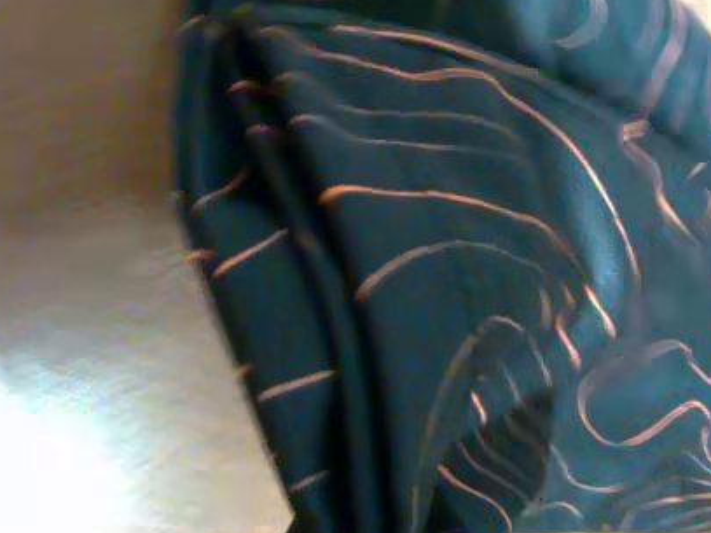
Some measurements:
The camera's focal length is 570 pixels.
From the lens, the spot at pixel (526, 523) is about 0.19 metres away.
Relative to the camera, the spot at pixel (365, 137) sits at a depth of 0.12 metres.
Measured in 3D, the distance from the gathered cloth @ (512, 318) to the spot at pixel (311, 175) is 0.07 metres.
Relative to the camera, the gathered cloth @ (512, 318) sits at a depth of 0.16 metres.
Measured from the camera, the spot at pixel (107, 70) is 0.10 metres away.
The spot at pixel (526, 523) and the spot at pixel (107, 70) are 0.19 metres apart.
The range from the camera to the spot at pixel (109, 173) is 0.11 metres.
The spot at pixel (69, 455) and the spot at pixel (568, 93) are 0.15 metres apart.
